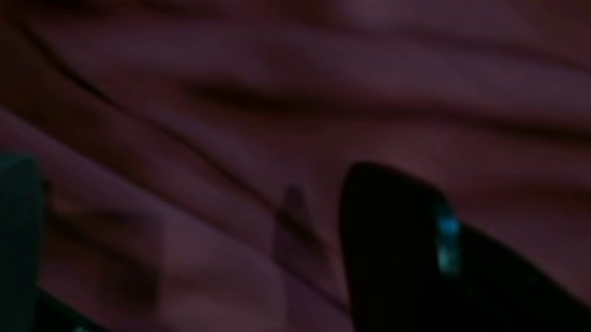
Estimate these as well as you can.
Q1. Please report the distance between the lens and pixel (265, 302).
1) 16.1 centimetres 2) 22.8 centimetres
A1. 1

Q2. please estimate depth for pixel (235, 316)
1) 15.8 centimetres 2) 5.5 centimetres 3) 9.4 centimetres
A2. 1

Q3. In this image, is pixel (205, 277) over 8 centimetres away from the camera?
1) Yes 2) No
A3. 1

Q4. For this image, determine the depth of pixel (157, 48).
1) 14.6 centimetres 2) 1.6 centimetres 3) 6.9 centimetres 4) 3.3 centimetres
A4. 1

Q5. Give the 3D distance separating pixel (157, 48) and pixel (205, 277).
1) 4.6 centimetres 2) 6.7 centimetres
A5. 2

Q6. What is the direct line distance between pixel (235, 316) and pixel (265, 302)? Report lengths in cm.
A6. 1.0 centimetres.

